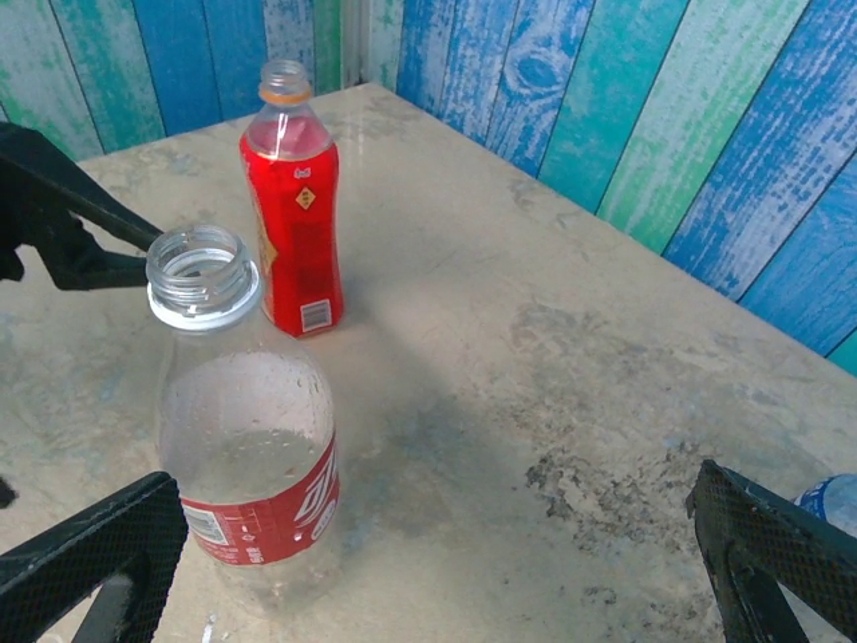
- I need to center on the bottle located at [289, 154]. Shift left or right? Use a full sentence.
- To center on the bottle located at [289, 154], the arm must translate left.
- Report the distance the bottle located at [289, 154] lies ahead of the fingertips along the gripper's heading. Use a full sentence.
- Looking down the gripper's axis, the fingertips are behind the bottle located at [289, 154] by 27.0 centimeters.
